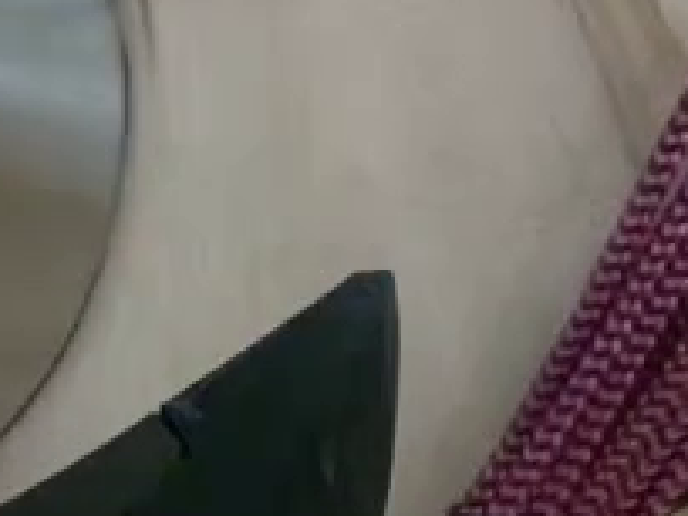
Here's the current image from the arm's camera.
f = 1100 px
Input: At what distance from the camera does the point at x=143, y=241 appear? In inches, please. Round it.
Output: 7 inches
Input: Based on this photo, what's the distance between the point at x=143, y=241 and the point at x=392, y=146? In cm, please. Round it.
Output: 4 centimeters
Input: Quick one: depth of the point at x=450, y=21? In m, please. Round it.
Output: 0.15 meters
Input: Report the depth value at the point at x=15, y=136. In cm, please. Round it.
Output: 16 centimeters
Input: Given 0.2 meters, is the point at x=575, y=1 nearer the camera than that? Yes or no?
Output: Yes
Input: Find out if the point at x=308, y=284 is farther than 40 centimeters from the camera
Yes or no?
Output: No
